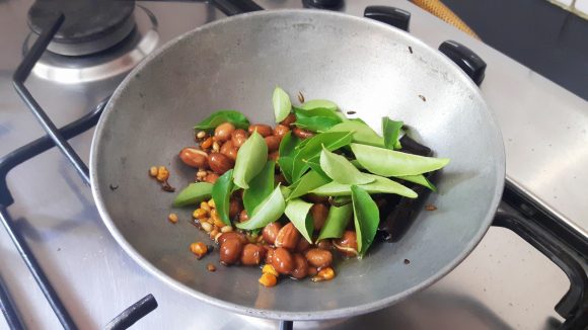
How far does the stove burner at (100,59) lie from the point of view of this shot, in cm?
60.7 cm
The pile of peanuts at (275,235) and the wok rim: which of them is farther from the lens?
The pile of peanuts
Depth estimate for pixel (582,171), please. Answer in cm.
54.4 cm
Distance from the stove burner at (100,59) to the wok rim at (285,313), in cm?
28.1 cm
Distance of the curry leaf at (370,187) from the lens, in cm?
47.7 cm
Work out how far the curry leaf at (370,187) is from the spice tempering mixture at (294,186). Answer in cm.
4.4 cm
